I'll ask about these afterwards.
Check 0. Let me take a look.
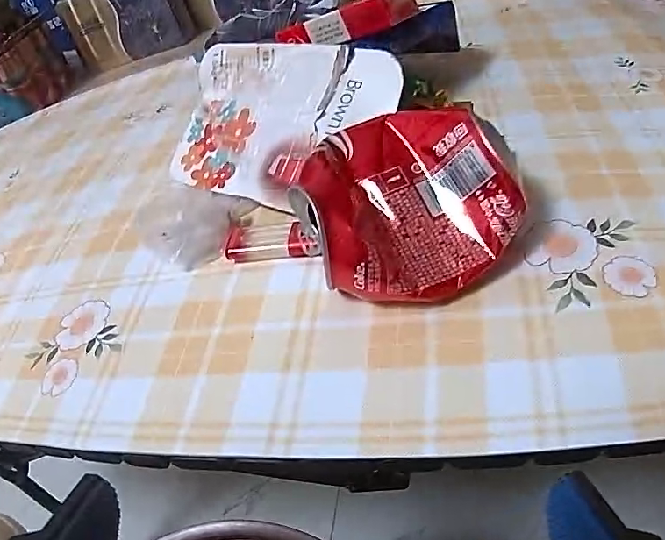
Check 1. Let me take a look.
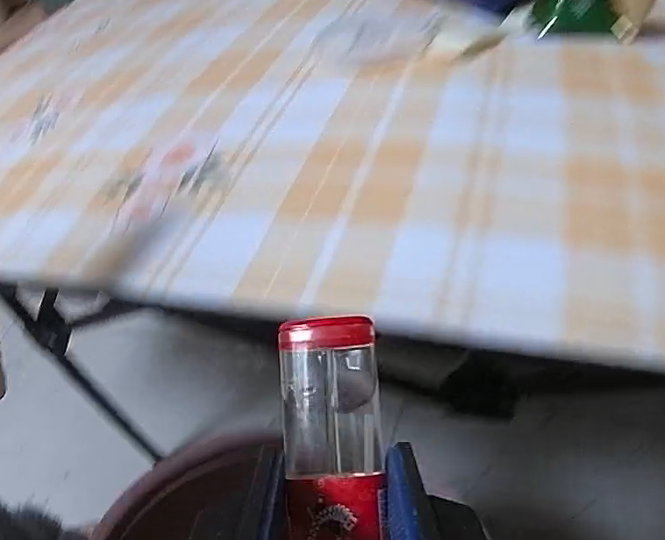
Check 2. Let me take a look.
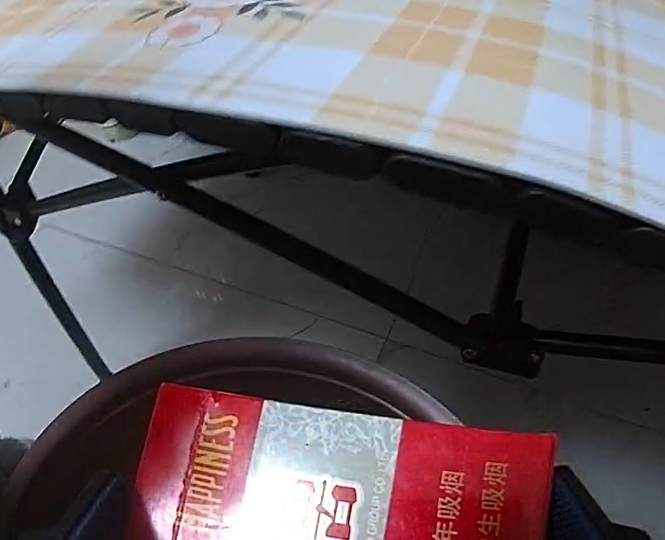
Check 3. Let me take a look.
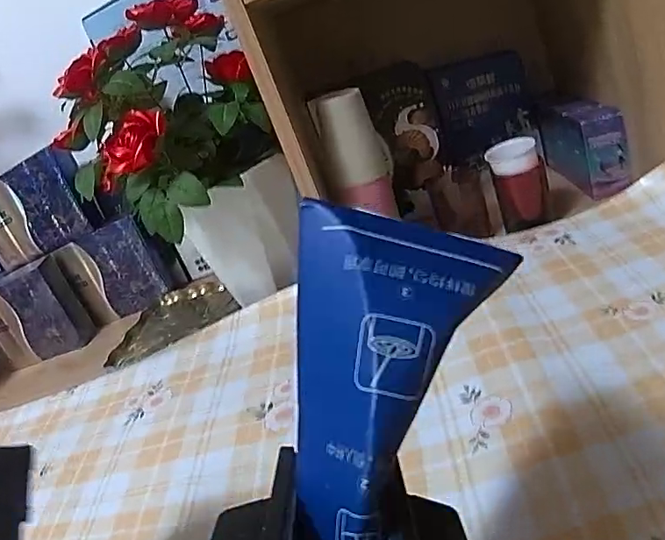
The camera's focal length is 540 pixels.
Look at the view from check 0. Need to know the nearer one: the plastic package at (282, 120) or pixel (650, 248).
pixel (650, 248)
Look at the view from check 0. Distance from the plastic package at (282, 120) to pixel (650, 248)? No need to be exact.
22 cm
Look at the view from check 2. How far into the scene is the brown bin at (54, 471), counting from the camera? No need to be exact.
24 cm
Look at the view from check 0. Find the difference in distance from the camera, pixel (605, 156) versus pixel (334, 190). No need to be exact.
6 cm
